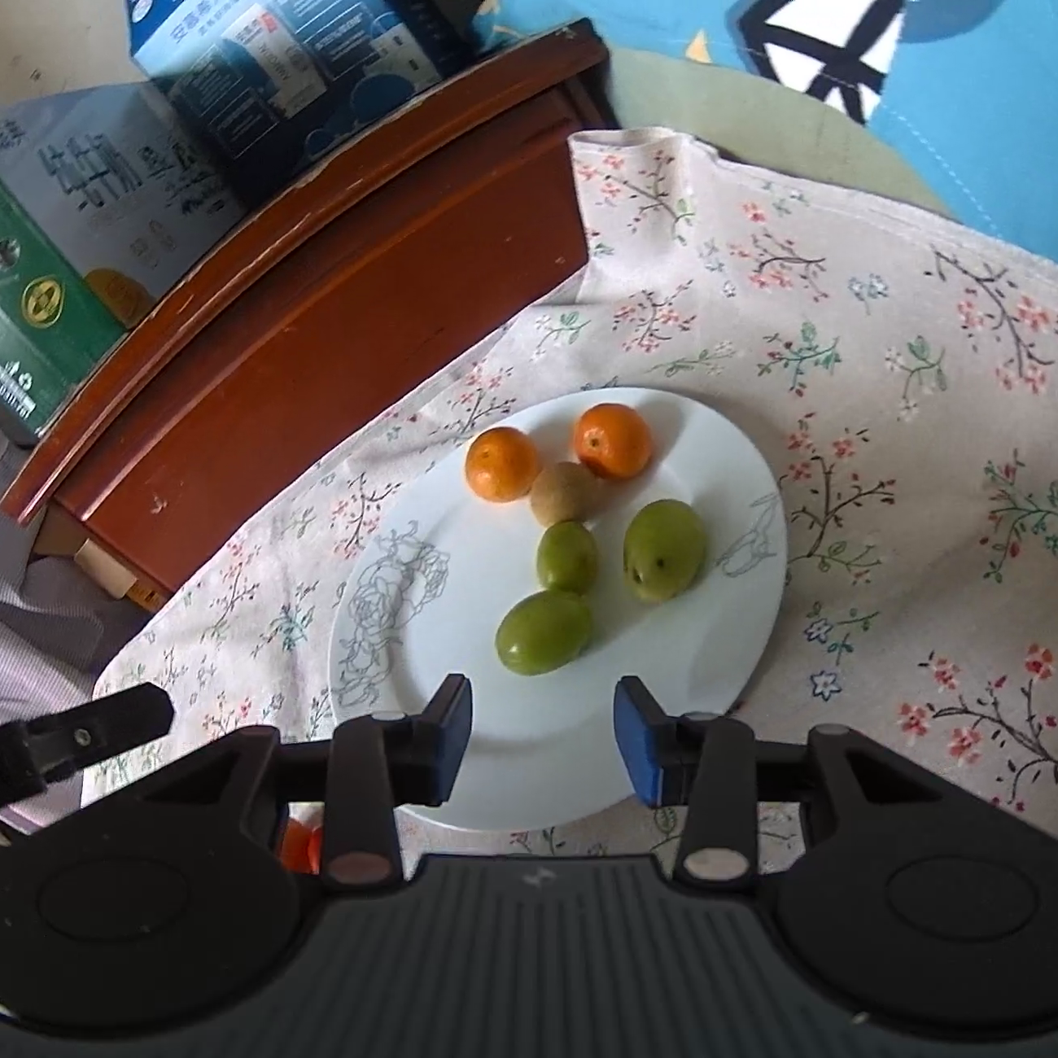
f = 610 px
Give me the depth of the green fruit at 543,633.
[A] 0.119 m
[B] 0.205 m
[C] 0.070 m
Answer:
B
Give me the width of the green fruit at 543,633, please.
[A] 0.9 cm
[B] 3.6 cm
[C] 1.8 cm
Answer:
B
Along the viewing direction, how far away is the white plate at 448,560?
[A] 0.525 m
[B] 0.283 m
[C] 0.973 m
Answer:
B
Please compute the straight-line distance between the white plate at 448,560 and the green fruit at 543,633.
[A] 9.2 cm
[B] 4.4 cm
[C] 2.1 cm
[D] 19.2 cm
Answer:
A
